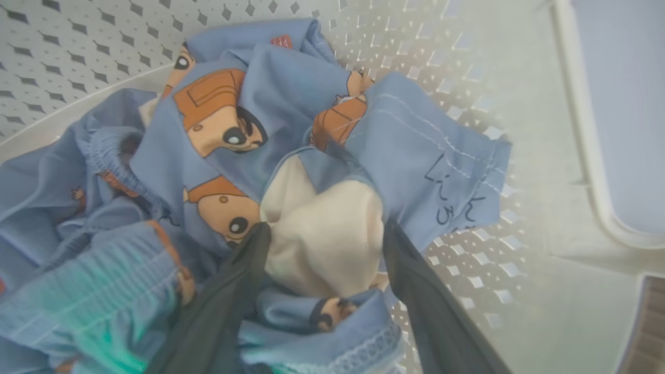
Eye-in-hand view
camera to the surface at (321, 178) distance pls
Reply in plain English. Relative to the camera, the surface at (321, 178) sits at a depth of 112mm.
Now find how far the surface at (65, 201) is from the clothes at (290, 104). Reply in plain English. The 3D distance between the clothes at (290, 104) and the surface at (65, 201) comes to 122mm.
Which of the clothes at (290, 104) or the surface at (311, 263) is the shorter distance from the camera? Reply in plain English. Looking at the clothes at (290, 104) and the surface at (311, 263), what sits nearer the lens is the surface at (311, 263).
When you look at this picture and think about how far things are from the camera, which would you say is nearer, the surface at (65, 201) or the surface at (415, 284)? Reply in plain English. Comparing the surface at (65, 201) with the surface at (415, 284), the nearer to the camera is the surface at (415, 284).
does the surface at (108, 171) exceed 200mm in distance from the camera no
